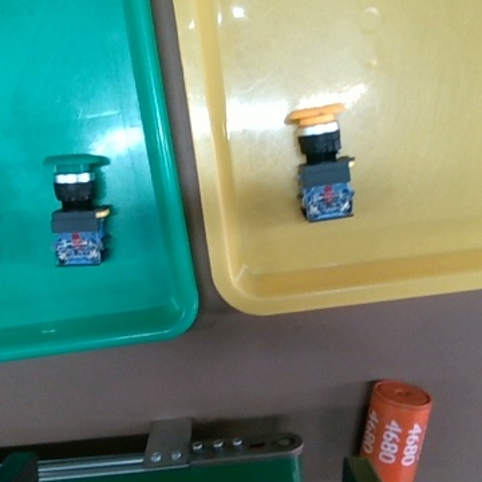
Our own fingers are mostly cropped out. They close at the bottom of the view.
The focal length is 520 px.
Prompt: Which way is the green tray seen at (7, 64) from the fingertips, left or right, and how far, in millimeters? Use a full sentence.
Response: The lateral move that lines the hand up with the green tray seen at (7, 64) is 147 mm left.

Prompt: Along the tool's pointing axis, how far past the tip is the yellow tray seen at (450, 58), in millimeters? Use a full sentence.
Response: Along the gripper's pointing direction, the yellow tray seen at (450, 58) lies ahead of the fingertips by 225 mm.

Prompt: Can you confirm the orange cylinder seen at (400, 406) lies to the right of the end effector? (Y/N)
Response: Y

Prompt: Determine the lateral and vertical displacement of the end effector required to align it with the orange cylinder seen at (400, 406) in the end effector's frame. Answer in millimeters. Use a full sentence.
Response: To center the orange cylinder seen at (400, 406) on the tool axis, the gripper moves 144 mm right and 62 mm down.

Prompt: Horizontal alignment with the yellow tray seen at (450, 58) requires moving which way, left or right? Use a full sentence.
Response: To grasp the yellow tray seen at (450, 58), the jaws have to slide right.

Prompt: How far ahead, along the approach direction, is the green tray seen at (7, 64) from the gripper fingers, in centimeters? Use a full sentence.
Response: Projected onto the approach axis, the distance from the fingertips to the green tray seen at (7, 64) comes to 23.1 cm.

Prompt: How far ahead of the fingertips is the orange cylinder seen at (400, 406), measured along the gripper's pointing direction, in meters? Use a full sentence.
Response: The approach-axis offset between the TCP and the orange cylinder seen at (400, 406) is 0.224 m.

